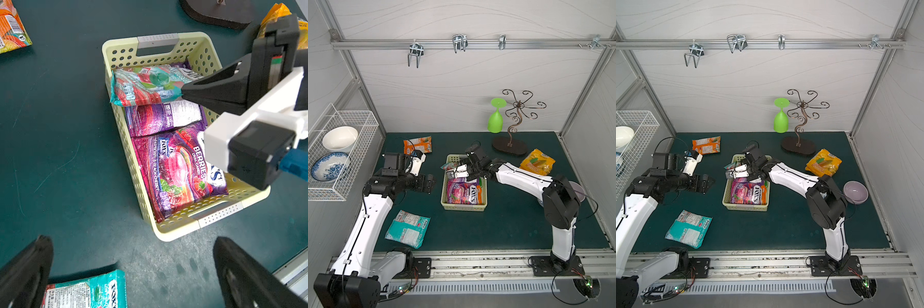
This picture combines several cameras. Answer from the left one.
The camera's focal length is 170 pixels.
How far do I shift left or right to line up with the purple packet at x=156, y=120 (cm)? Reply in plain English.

Centering the tool tip on the purple packet at x=156, y=120 calls for a sideways translation of 4 centimetres to the right.

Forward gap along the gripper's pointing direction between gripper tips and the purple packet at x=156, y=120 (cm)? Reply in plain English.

In the pointing direction, the distance still to close between the jaws and the purple packet at x=156, y=120 is 22 centimetres.

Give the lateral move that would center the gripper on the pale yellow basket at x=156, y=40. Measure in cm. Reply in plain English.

To line the gripper up with the pale yellow basket at x=156, y=40, it needs to move 4 centimetres to the right.

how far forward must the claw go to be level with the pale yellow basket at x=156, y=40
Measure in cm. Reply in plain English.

In the pointing direction, the distance still to close between the jaws and the pale yellow basket at x=156, y=40 is 28 centimetres.

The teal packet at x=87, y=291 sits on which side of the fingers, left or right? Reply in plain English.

In this image, the teal packet at x=87, y=291 sits on the gripper's left.

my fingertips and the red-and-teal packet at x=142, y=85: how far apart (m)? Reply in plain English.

The straight-line distance between the gripper tips and the red-and-teal packet at x=142, y=85 is 0.20 metres.

